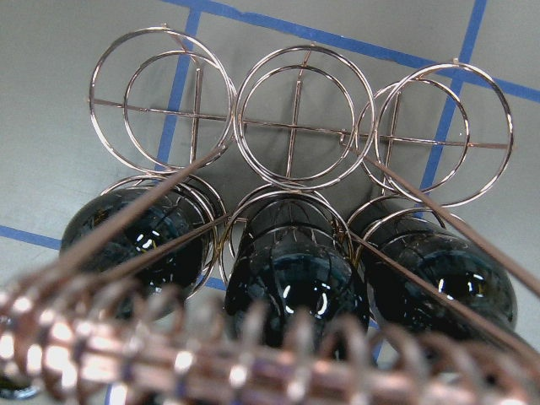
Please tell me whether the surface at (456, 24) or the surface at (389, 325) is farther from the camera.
the surface at (456, 24)
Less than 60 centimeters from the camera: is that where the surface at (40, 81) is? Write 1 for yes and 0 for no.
1
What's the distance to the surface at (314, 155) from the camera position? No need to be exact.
35 centimeters
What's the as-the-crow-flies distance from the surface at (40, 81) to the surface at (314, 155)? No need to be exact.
25 centimeters
